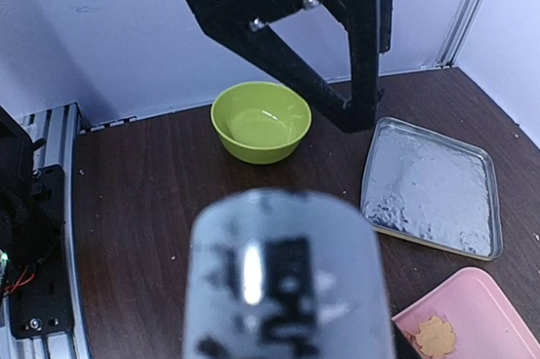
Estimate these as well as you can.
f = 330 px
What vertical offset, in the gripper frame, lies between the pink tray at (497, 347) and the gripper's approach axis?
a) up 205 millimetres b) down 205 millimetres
b
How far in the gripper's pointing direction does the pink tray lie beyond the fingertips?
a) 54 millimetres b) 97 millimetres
b
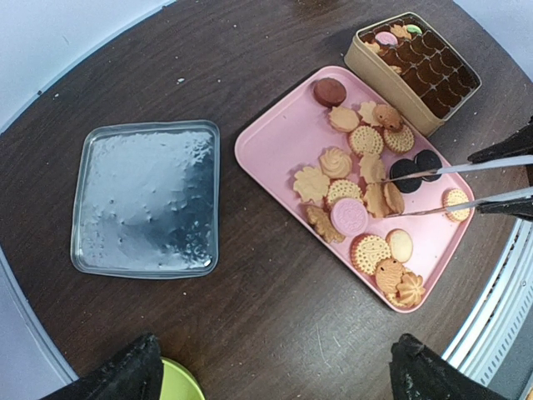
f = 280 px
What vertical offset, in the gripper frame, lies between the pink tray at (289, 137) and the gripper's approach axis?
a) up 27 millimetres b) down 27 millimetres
a
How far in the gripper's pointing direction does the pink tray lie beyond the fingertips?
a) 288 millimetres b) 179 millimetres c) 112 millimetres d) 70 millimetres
a
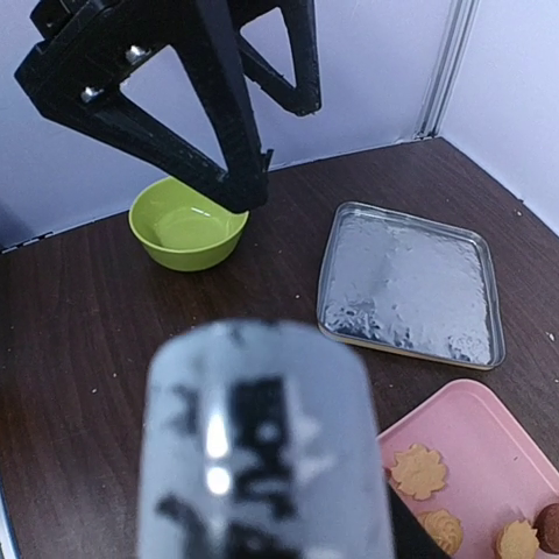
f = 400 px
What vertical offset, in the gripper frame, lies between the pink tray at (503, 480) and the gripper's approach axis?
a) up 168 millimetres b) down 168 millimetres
b
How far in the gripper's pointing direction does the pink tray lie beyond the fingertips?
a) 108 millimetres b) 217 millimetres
a
